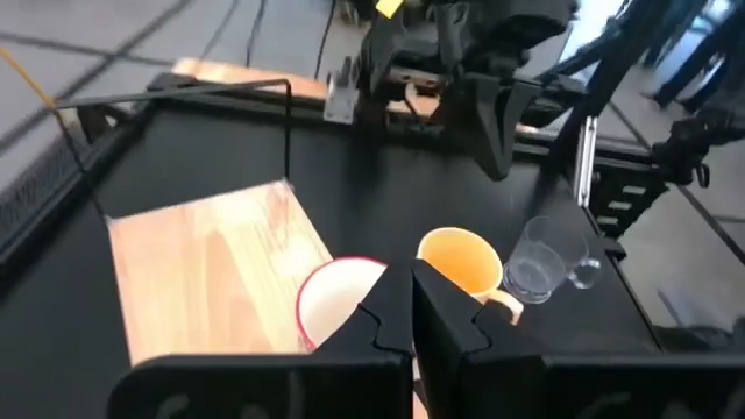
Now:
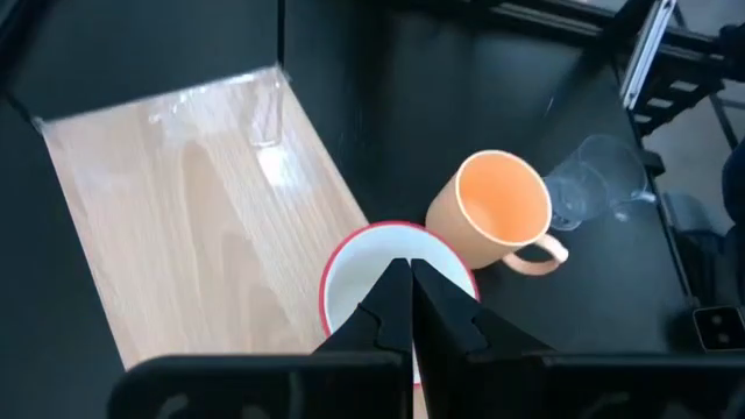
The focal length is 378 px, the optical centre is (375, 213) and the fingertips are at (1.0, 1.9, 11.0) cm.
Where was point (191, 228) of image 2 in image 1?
[207, 292]
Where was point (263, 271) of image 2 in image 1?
[261, 325]
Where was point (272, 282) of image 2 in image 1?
[268, 333]
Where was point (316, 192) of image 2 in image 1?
[308, 265]
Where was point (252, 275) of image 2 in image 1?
[251, 328]
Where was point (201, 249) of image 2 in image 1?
[213, 308]
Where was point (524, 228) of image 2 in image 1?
[482, 286]
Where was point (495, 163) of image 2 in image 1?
[453, 237]
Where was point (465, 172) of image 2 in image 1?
[427, 243]
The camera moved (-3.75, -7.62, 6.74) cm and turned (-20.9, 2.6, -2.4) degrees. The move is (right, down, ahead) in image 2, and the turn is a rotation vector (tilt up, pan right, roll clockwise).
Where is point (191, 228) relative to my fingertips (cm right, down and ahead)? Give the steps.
Match in image 1: (207, 292)
Lens distortion: small
Without the rotation = (207, 292) rotated by (20.9, -2.6, 2.4) degrees = (187, 145)
Parallax in y = 145 - 228 = -83 px
Pixels from centre = 145 - 213 = -68 px
Depth = (focal length * move down - pixels from centre * move ahead) / parallax = (378 * (-7.62) - (-68) * 6.74) / (-83) = (-2880.36 - (-458.32)) / (-83) = -2422.04 / (-83) = 29.2 cm
Right of the camera = (x - centre x) * depth / focal length = (191 - 375) * 29.2 / 378 = -14.2 cm
Down from the camera = (y - centre y) * depth / focal length = (228 - 213) * 29.2 / 378 = 1.2 cm
Offset = (right, down, depth) - fingertips = (-14.2, 1.2, 29.2) - (1.0, 1.9, 11.0) = (-15.2, -0.7, 18.2) cm
Is that point where the fingertips would close? no
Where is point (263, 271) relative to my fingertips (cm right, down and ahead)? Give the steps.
Match in image 1: (261, 325)
Lens distortion: small
Without the rotation = (261, 325) rotated by (20.9, -2.6, 2.4) degrees = (245, 179)
Parallax in y = 179 - 271 = -92 px
Pixels from centre = 179 - 213 = -34 px
Depth = (focal length * move down - pixels from centre * move ahead) / parallax = (378 * (-7.62) - (-34) * 6.74) / (-92) = (-2880.36 - (-229.16)) / (-92) = -2651.2 / (-92) = 28.8 cm
Right of the camera = (x - centre x) * depth / focal length = (263 - 375) * 28.8 / 378 = -8.5 cm
Down from the camera = (y - centre y) * depth / focal length = (271 - 213) * 28.8 / 378 = 4.4 cm
Offset = (right, down, depth) - fingertips = (-8.5, 4.4, 28.8) - (1.0, 1.9, 11.0) = (-9.5, 2.5, 17.8) cm
Is that point where the fingertips would close? no
